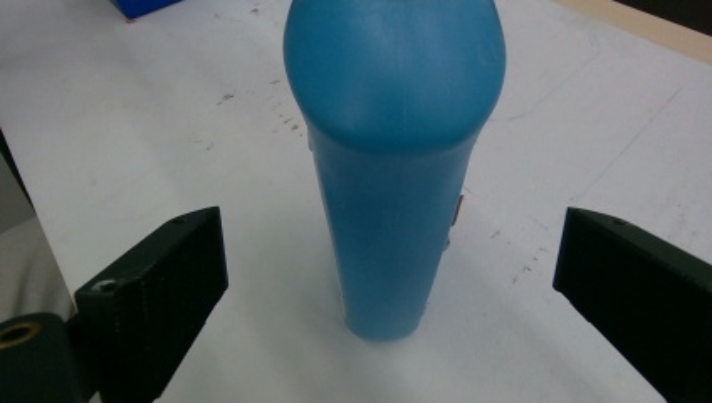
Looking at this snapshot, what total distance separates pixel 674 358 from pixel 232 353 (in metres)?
0.189

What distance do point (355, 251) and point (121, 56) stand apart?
373mm

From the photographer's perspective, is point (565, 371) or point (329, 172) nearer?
point (329, 172)

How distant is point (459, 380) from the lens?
18.6 centimetres

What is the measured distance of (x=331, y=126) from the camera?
75 mm

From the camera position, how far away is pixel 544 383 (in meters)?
0.183

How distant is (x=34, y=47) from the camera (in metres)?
0.374

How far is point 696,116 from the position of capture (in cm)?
28.5

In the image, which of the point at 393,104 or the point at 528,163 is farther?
the point at 528,163

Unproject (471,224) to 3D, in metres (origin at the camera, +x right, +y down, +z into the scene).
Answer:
(0.075, 0.015, 0.237)

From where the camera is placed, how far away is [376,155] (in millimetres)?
77

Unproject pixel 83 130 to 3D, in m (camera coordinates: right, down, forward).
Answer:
(-0.227, -0.059, 0.302)

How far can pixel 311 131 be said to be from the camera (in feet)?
0.272

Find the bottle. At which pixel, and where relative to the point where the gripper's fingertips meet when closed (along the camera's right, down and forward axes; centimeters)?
(395,168), offset (0.0, -1.4, -3.2)

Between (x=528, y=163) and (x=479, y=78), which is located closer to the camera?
(x=479, y=78)

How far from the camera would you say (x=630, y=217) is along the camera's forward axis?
23.6 cm

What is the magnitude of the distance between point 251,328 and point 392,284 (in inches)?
4.35

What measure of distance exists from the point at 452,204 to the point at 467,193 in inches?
6.07
